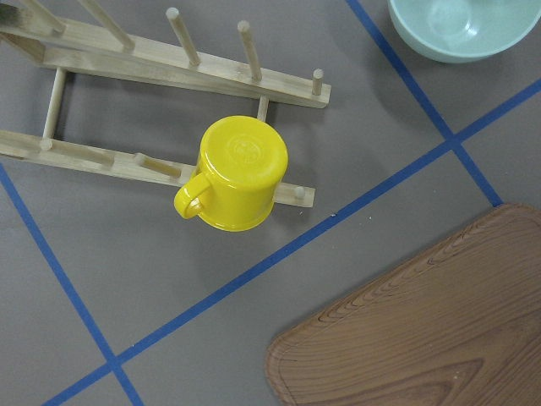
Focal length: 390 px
the spot at column 317, row 237 depth estimate: 38.5 cm.
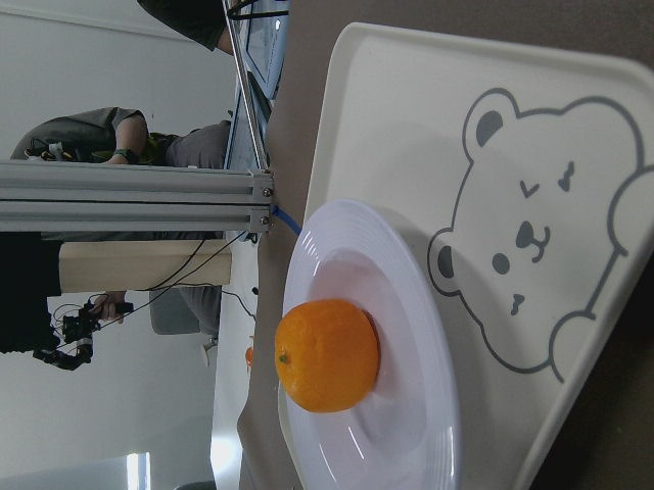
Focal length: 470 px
the spot at column 46, row 191 depth estimate: 43.3 cm.
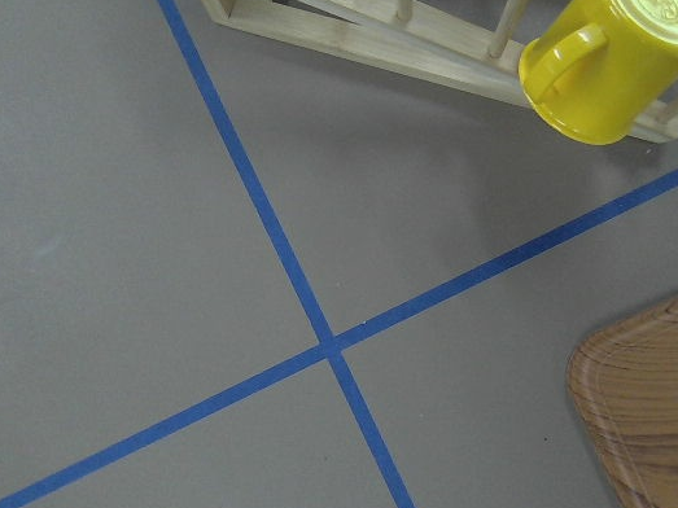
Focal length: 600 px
the spot at column 616, row 60 depth estimate: 28.2 cm.
